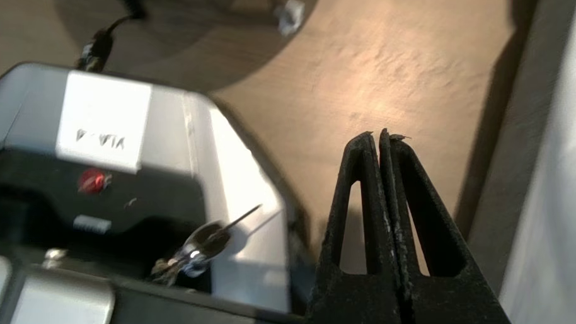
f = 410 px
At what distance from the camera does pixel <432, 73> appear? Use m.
0.62
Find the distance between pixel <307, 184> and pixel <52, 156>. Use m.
0.34
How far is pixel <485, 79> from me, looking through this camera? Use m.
0.60
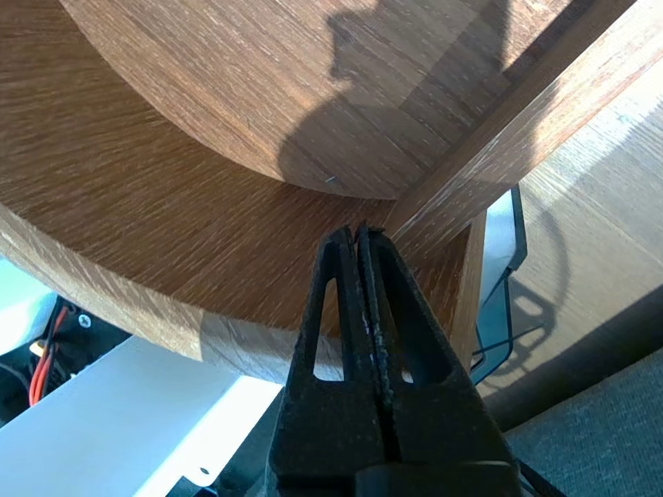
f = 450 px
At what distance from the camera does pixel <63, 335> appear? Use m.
0.30
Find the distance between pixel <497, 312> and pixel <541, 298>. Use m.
0.24
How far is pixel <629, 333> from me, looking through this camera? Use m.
0.66
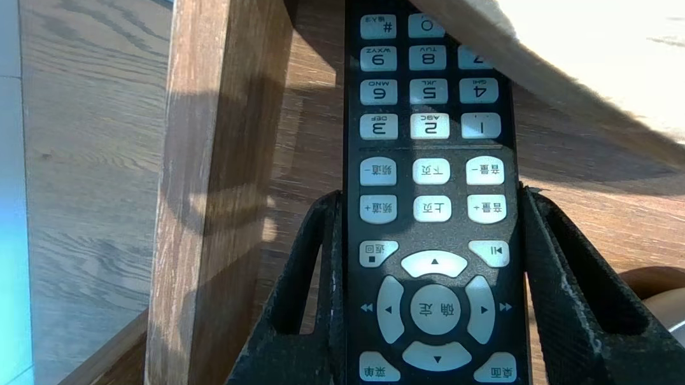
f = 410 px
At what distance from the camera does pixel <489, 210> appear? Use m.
0.09
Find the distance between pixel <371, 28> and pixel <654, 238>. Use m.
0.14
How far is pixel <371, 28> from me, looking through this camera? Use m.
0.10
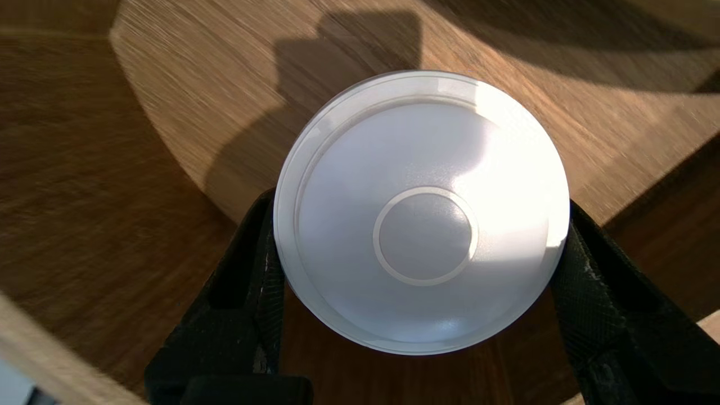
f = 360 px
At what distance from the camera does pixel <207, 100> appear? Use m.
0.18
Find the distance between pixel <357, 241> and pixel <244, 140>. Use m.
0.12
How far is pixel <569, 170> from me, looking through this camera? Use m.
0.16
